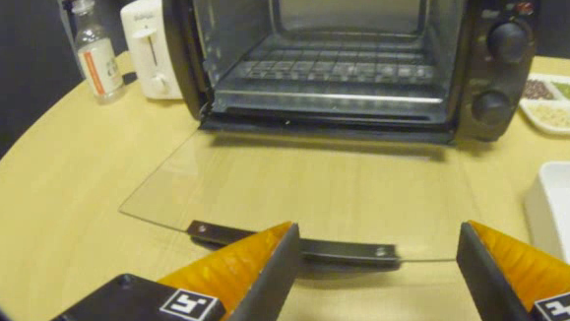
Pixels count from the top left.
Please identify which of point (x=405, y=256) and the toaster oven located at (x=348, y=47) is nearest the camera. Point (x=405, y=256)
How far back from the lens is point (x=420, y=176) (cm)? Around 27.8 cm
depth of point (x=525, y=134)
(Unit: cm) Around 28.9 cm
